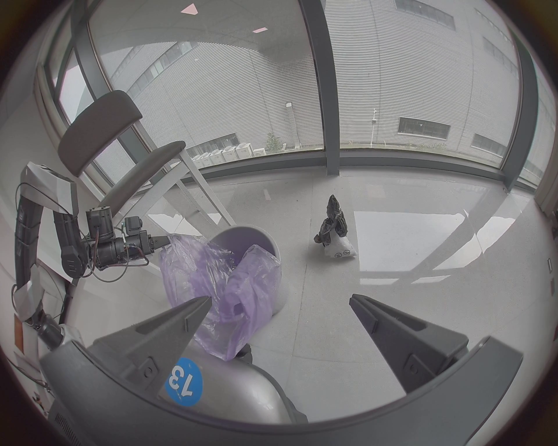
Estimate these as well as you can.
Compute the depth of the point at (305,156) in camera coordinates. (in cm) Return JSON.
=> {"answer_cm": 77.9}
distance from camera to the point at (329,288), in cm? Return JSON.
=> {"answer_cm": 43.6}
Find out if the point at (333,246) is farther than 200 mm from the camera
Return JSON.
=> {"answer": true}
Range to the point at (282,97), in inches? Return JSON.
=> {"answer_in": 23.6}
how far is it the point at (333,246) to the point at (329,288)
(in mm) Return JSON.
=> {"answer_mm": 132}
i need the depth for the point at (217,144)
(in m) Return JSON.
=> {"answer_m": 0.873}
